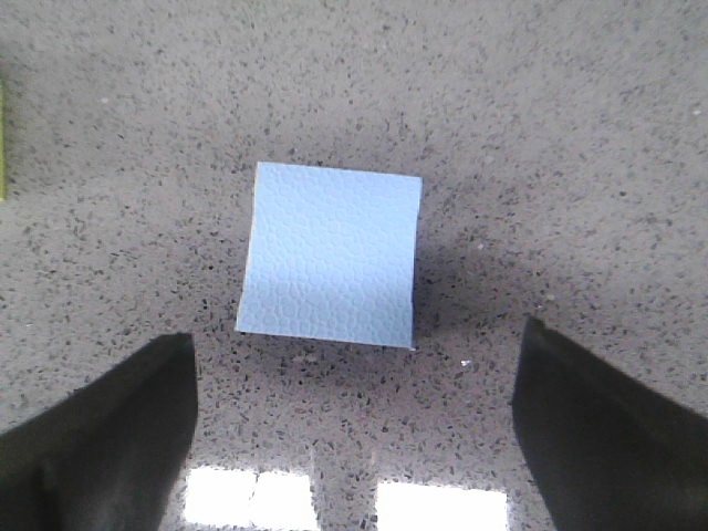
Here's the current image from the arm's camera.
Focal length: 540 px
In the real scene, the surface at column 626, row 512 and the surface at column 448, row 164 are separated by 20 centimeters, point to point.
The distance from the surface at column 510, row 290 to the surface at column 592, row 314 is 4 centimeters.
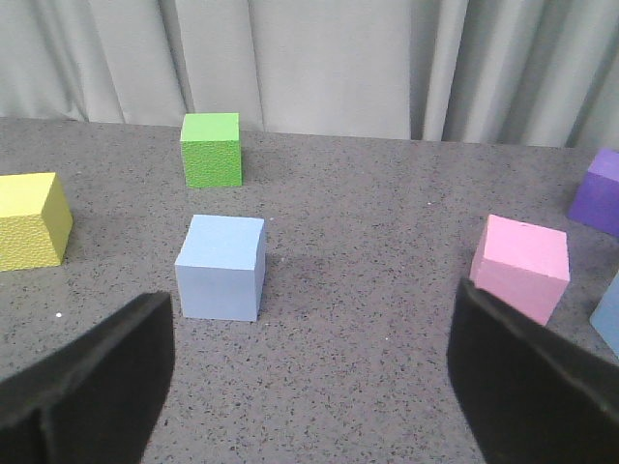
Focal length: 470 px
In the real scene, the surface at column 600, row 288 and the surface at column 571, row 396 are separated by 43 centimeters, point to point.
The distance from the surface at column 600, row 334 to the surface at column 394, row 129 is 34 centimeters.
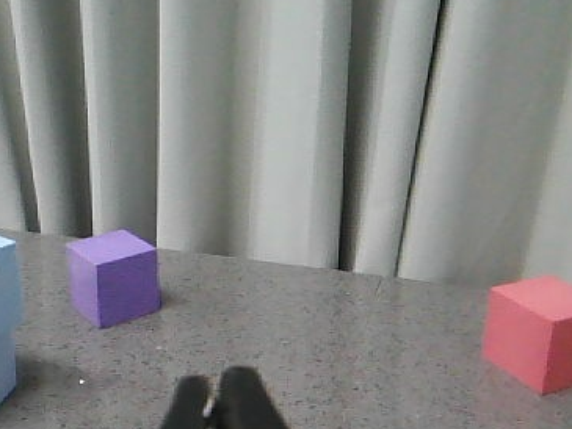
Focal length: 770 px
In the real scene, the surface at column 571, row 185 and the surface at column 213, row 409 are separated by 71 centimeters, point to point.
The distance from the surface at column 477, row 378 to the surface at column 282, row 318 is 17 centimeters.
